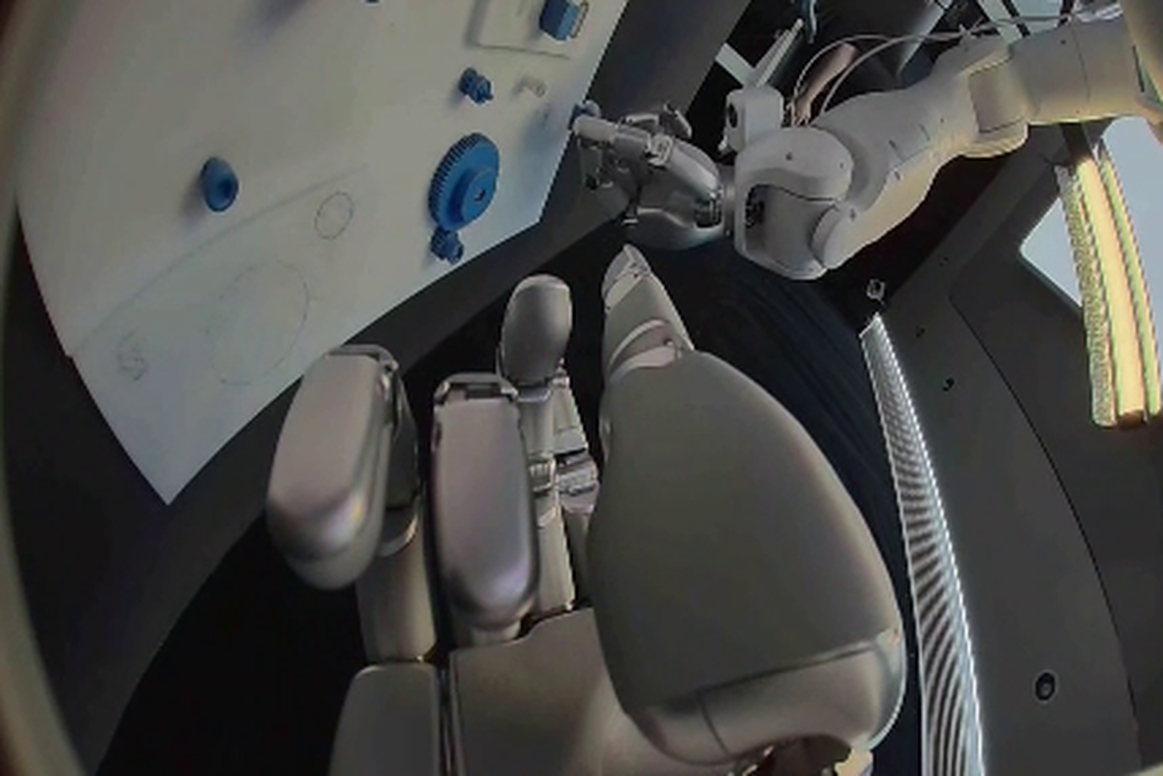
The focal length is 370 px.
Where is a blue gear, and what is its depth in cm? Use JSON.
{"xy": [462, 188], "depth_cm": 21.4}
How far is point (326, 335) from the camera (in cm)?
18.4
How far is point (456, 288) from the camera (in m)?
0.325
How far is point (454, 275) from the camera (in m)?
0.305
